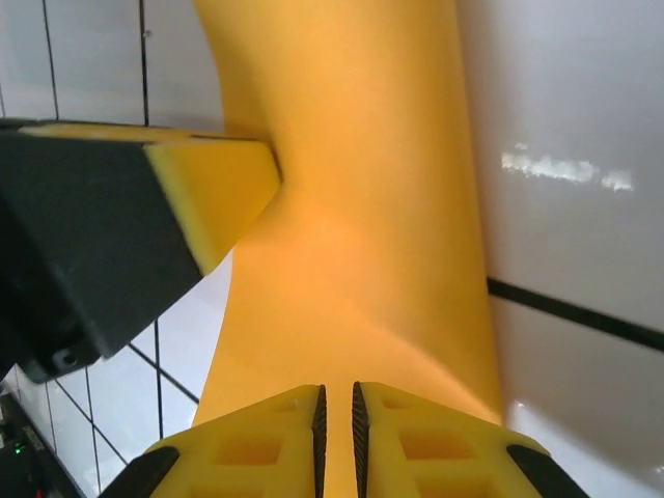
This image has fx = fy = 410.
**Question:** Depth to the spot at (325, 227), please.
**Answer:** 12.0cm

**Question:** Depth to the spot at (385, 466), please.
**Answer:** 5.8cm

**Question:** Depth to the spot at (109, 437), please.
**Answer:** 28.5cm

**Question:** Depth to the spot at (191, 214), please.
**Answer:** 10.1cm

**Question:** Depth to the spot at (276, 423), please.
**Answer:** 7.1cm

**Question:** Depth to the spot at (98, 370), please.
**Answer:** 27.2cm

